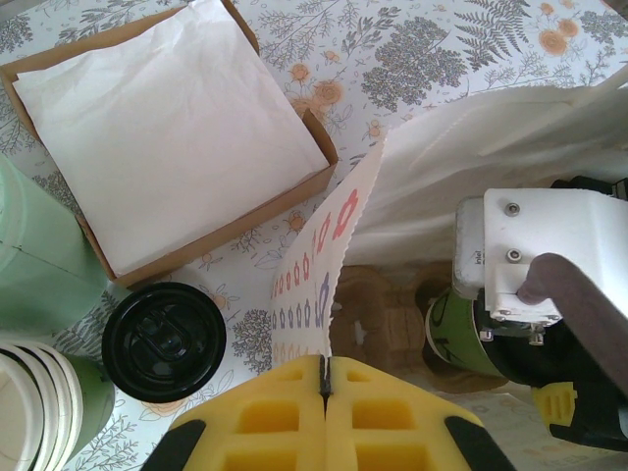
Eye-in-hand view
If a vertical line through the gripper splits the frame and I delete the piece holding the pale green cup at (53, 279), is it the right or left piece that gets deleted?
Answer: Left.
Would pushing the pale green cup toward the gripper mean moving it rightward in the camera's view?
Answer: Yes.
